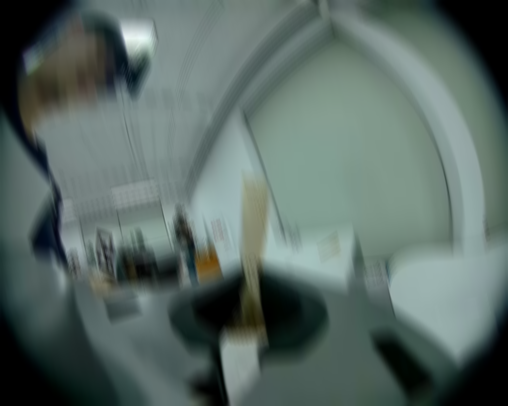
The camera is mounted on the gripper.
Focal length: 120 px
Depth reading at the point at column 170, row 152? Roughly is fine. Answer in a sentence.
The depth of the point at column 170, row 152 is 2.1 metres.
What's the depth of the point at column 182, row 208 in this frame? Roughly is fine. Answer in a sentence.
Relative to the camera, the point at column 182, row 208 sits at a depth of 4.1 metres.
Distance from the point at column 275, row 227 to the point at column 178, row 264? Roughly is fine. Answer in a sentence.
The vector from the point at column 178, row 264 to the point at column 275, row 227 has a length of 1.2 metres.
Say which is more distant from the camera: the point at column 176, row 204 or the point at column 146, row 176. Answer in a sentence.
Out of the point at column 176, row 204 and the point at column 146, row 176, the one further from the camera is the point at column 176, row 204.
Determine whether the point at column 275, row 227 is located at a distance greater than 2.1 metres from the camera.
no
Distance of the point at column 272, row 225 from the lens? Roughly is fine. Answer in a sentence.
In this image, the depth of the point at column 272, row 225 is roughly 1.3 metres.
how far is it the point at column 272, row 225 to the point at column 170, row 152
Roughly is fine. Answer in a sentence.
As the crow flies, the point at column 272, row 225 to the point at column 170, row 152 is 2.4 metres.
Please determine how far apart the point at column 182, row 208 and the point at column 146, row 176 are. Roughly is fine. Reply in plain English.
Straight-line distance, the point at column 182, row 208 to the point at column 146, row 176: 2.1 metres.
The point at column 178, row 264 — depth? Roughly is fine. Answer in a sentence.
The camera sees the point at column 178, row 264 at a depth of 0.2 metres.
